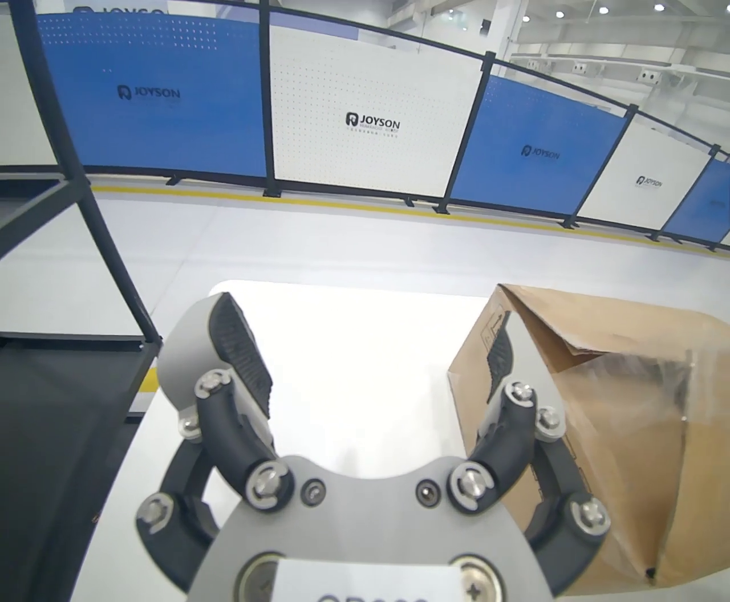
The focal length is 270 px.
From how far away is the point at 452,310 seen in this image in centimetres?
49.5

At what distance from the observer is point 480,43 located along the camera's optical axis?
4.210 metres

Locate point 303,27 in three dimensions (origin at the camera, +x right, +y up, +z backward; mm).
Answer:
(-415, 1655, -1540)

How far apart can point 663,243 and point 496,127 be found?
2869 millimetres

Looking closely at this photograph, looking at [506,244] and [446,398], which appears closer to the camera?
[446,398]

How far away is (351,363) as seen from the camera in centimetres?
37.5

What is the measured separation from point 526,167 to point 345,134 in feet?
5.243

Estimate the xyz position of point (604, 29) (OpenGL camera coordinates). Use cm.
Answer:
(379.0, 444.3, -375.9)

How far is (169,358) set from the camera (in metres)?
0.081

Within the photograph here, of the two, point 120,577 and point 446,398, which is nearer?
point 120,577

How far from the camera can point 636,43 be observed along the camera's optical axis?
3528mm

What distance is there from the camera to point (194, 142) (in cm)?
181.9

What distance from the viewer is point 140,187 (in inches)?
75.21

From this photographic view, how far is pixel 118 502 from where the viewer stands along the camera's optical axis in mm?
219

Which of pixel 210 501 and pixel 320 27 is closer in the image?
pixel 210 501

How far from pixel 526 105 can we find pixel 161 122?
2623 mm

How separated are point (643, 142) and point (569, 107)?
3.067 ft

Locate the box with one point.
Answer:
[599, 353]
